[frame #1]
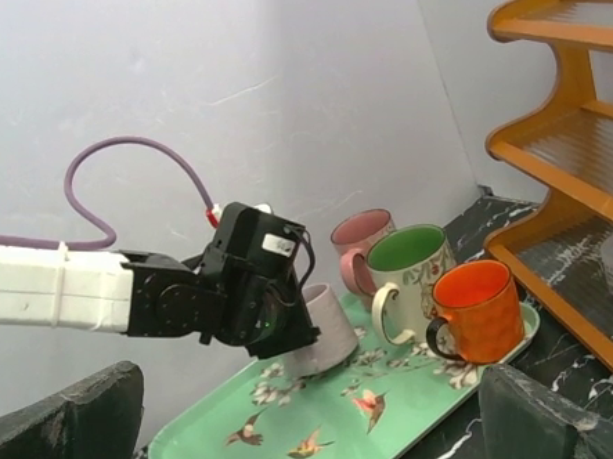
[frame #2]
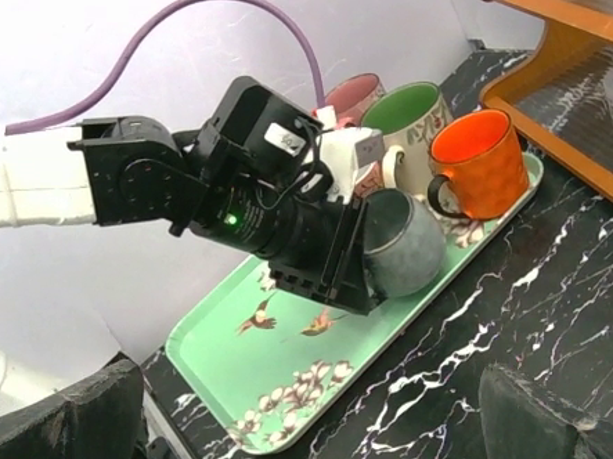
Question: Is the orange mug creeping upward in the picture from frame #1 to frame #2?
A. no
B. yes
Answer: B. yes

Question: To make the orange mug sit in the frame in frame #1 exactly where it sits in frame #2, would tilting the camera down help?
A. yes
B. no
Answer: A. yes

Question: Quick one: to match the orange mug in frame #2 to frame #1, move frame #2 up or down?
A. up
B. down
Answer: B. down

